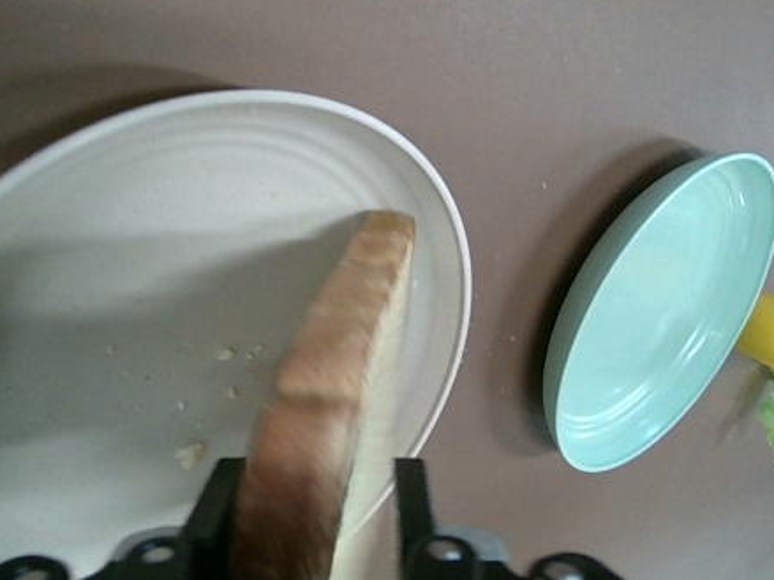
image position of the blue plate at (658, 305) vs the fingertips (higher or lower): higher
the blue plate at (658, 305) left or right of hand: right
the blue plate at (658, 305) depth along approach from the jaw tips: 0.250m
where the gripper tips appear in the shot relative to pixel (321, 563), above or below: above
